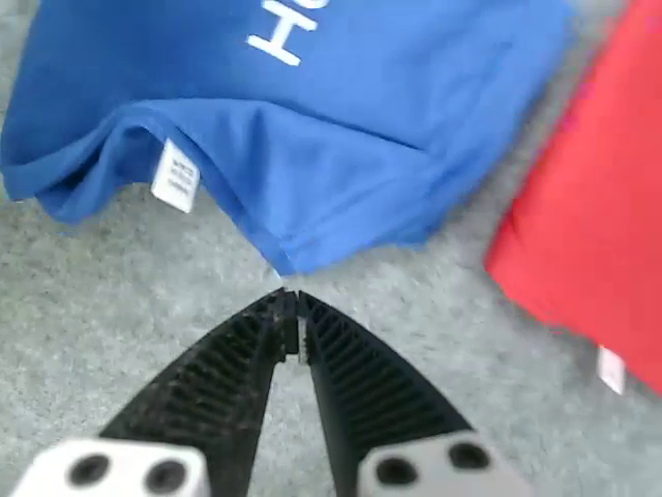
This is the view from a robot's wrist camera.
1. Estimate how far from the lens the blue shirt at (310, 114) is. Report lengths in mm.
roughly 197 mm
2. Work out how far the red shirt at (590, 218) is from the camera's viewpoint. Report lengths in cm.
roughly 19.0 cm
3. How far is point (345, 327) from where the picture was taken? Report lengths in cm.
roughly 12.1 cm
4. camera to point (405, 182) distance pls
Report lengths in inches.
roughly 7.8 in
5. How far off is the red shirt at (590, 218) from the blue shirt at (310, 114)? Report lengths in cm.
roughly 12.1 cm
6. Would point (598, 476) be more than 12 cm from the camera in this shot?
yes
